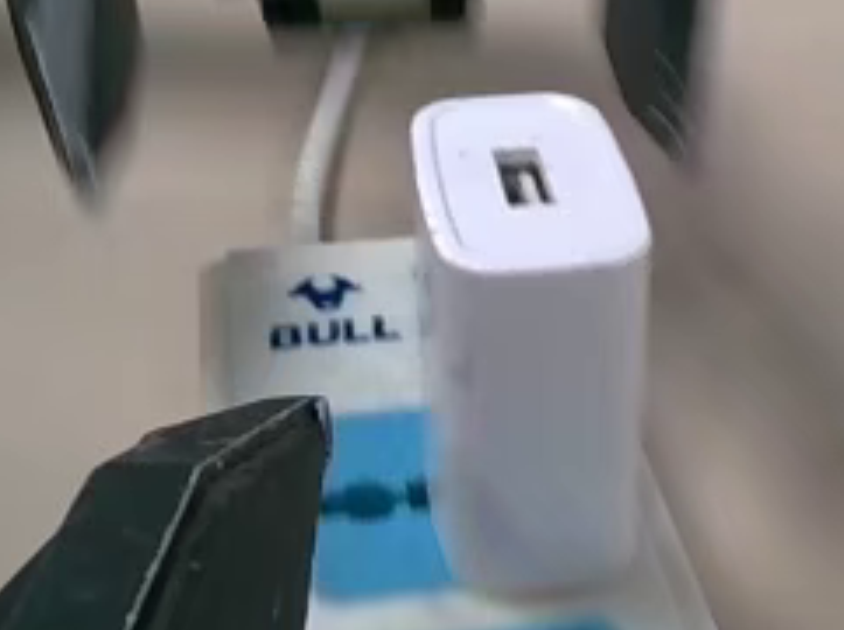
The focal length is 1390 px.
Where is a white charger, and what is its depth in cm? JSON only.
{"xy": [534, 215], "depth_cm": 17.0}
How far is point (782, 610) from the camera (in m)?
0.210
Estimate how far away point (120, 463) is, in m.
0.080
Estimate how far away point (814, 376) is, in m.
0.265
